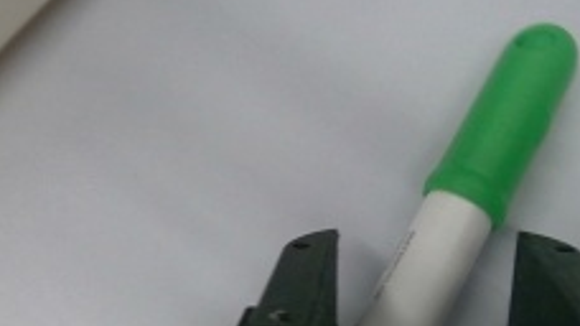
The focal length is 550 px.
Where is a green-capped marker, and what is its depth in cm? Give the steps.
Location: (476, 171)
Edges: (477, 102), (543, 134)
Size in pixels = √((543 − 477)² + (134 − 102)²) = 73 px
Physical size ≈ 1.5 cm
Distance = focal length × physical size / size in pixels = 550 × 1.5 / 73 = 11.3 cm
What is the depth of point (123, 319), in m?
0.114
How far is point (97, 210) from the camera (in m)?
0.121
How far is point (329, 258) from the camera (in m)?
0.087
